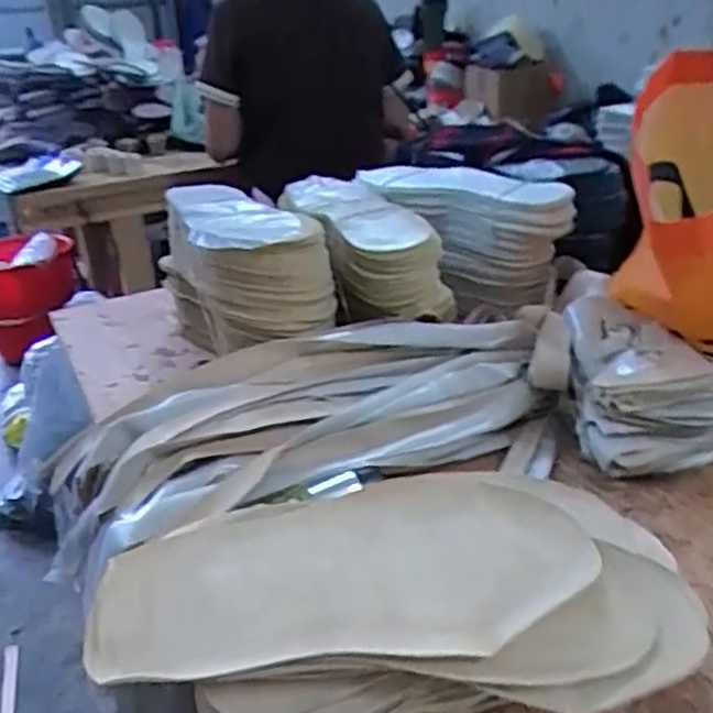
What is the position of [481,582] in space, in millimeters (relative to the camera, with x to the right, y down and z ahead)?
(61, 110, 352)

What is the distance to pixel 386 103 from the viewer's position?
5.158 feet

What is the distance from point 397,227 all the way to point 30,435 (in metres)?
1.386

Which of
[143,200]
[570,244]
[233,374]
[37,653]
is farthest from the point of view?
[143,200]

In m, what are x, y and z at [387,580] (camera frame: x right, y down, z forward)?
(0.015, 0.111, 0.357)

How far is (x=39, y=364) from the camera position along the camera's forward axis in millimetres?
1782

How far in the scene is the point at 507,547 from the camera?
1.200ft

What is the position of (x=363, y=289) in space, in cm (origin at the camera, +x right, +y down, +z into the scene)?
(0.6, -6.0, 65.0)

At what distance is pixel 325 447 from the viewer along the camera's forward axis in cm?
52.7

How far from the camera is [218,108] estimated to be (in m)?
1.446

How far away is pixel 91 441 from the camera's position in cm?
59.1

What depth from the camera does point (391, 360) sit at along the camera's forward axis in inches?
23.79

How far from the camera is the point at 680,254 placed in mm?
472

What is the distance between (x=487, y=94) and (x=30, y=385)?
1.515 m

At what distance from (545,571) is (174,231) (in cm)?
55.3

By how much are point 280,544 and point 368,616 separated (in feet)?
0.195

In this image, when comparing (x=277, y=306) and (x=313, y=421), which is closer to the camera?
(x=313, y=421)

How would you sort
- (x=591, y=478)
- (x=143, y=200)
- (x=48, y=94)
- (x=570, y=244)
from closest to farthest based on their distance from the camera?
(x=591, y=478), (x=570, y=244), (x=143, y=200), (x=48, y=94)

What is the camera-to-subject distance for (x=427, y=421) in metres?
0.558

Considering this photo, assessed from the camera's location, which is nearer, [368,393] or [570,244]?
[368,393]

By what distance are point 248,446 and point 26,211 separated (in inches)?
51.19

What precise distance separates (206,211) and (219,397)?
0.211 m

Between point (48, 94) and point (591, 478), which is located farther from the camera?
point (48, 94)
